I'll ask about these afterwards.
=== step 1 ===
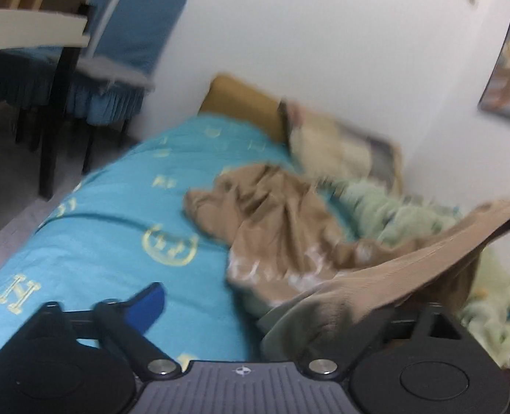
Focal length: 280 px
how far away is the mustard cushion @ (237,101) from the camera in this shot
1.168 m.
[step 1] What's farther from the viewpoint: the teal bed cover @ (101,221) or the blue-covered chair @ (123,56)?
The blue-covered chair.
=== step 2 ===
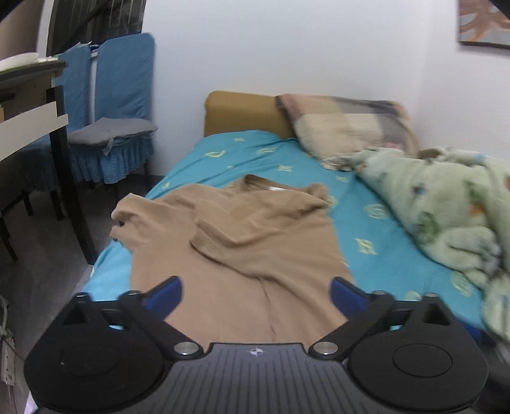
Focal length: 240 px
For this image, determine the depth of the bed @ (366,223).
0.550 m.
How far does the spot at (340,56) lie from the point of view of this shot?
0.927 m.
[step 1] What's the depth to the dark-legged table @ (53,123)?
0.668 m.
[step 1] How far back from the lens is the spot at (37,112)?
0.896 m.
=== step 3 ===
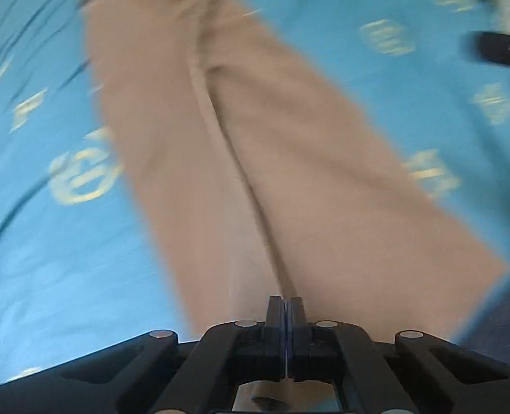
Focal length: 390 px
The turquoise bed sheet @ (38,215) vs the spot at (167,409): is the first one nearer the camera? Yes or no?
No.
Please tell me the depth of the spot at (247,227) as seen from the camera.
0.301 m.
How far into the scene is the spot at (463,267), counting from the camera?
0.281 m.
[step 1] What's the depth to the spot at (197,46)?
1.183 m.
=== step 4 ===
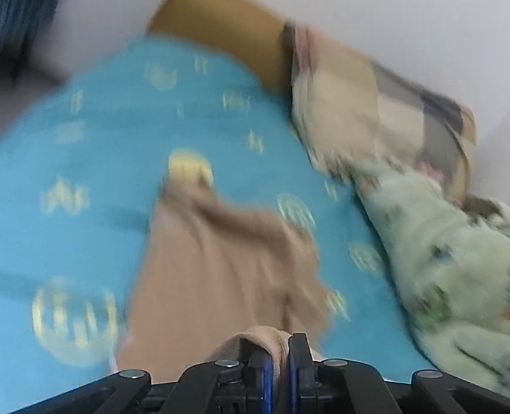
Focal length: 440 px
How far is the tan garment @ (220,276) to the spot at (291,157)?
0.444 m.
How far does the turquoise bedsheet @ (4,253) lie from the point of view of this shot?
0.327 m.
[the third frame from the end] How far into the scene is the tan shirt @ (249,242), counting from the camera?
0.369 m.
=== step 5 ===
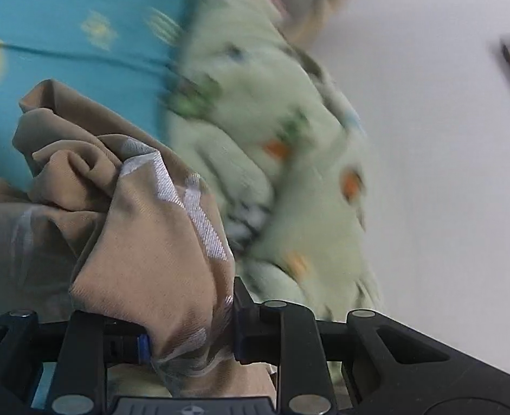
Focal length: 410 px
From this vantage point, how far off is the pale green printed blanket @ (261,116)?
0.590 m.
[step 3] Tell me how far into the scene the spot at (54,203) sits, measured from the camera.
0.354 m.
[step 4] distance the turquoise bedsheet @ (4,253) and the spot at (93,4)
1.149 m.
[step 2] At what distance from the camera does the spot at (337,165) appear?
0.828 m.
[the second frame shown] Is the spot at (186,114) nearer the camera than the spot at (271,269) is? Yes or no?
No.
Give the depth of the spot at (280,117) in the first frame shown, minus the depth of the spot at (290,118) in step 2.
0.242 m.
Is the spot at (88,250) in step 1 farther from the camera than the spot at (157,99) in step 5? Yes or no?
No.
